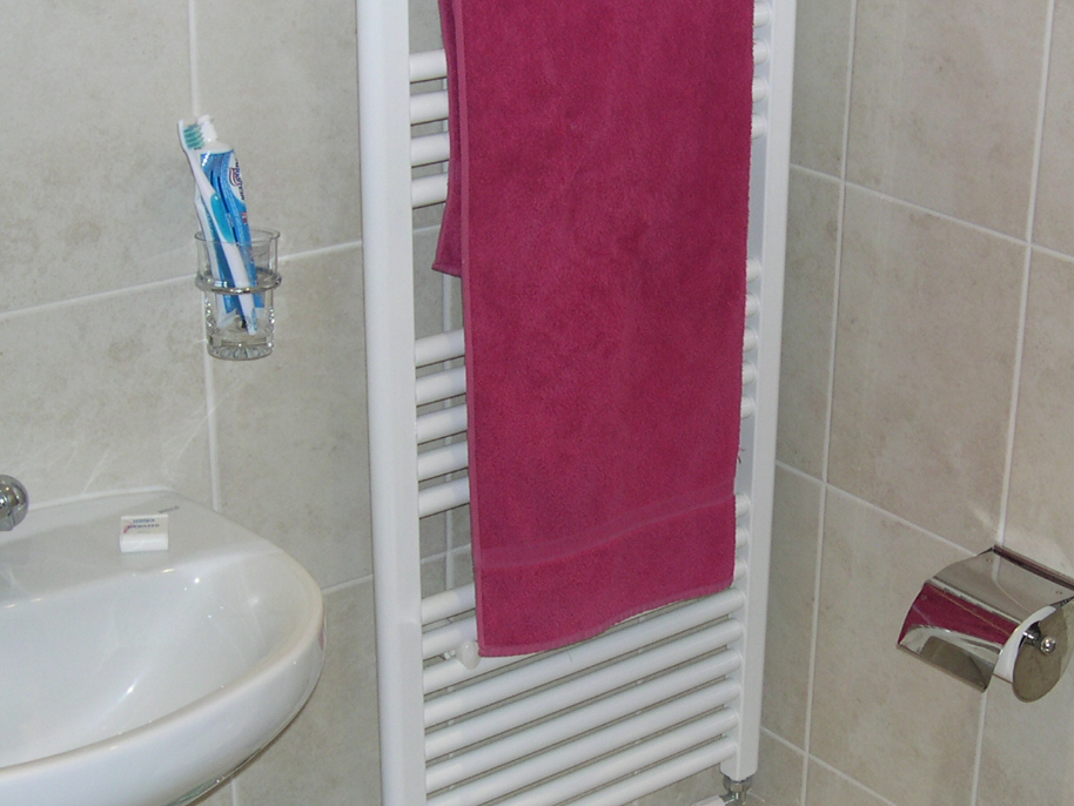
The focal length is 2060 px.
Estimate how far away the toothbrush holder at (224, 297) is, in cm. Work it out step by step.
Edge pixels: (252, 229), (257, 358)
Physical size ≈ 11.0 cm
Apparent size = √((257 − 252)² + (358 − 229)²) = 129 px
Distance from the camera = focal length × physical size ÷ apparent size = 2060 × 11.0 ÷ 129 = 175.7 cm
